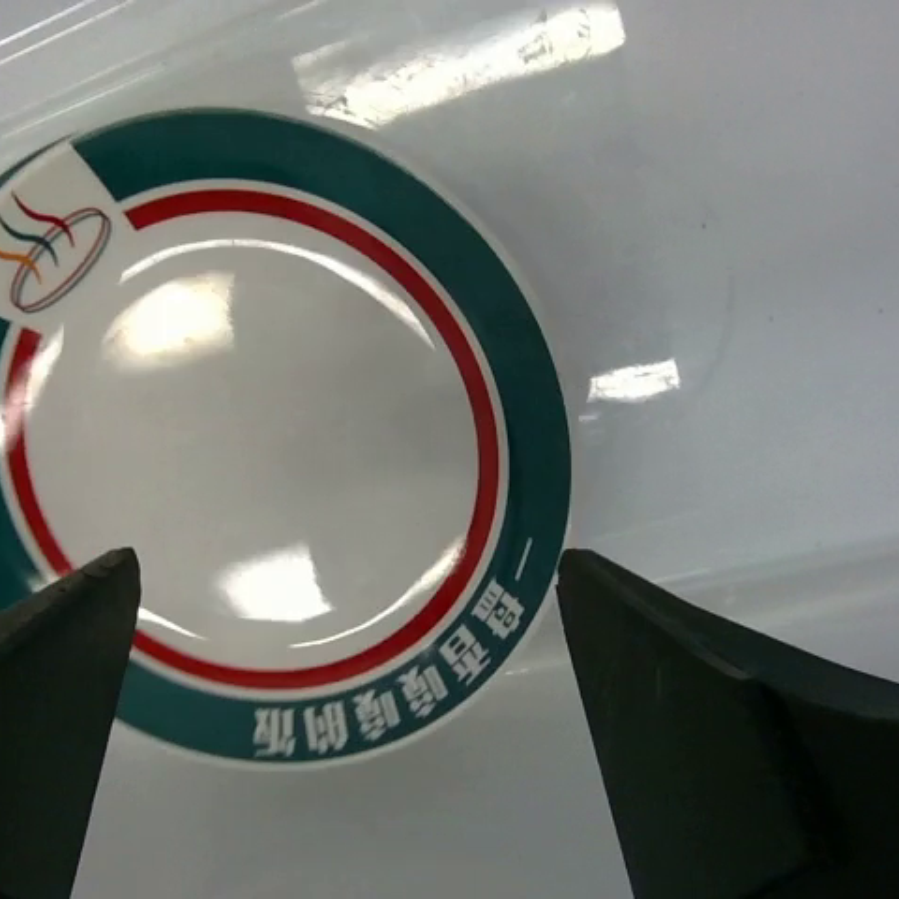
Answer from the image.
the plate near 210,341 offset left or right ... left: 4.2 centimeters
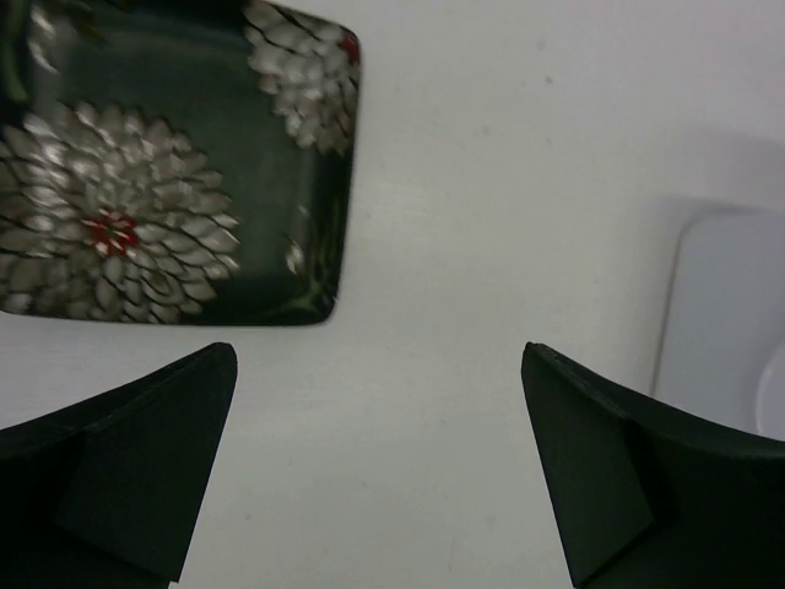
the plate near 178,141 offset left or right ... left: 12.2 centimeters
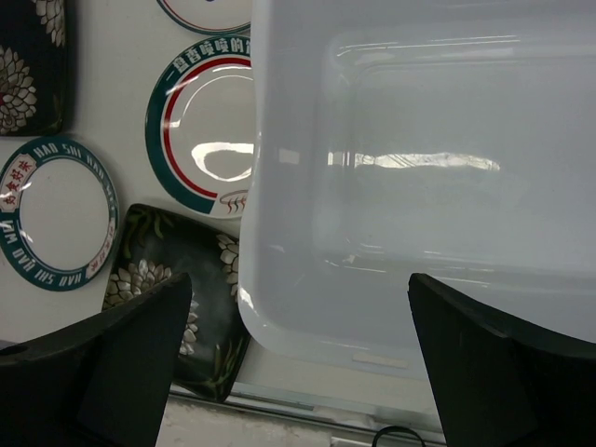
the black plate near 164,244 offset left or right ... left: 16.3 centimeters
